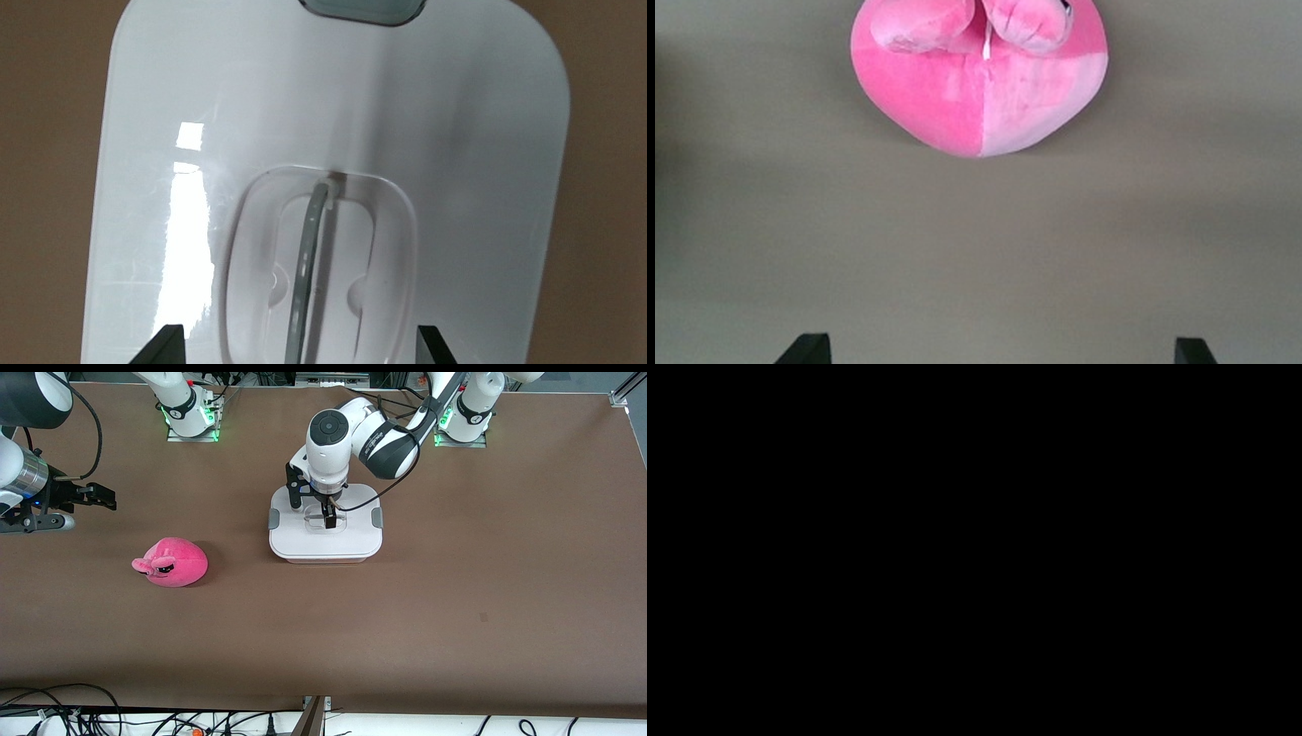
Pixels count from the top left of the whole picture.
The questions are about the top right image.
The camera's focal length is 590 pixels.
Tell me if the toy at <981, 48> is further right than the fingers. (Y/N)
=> N
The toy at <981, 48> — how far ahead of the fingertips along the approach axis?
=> About 20.2 centimeters along the axis.
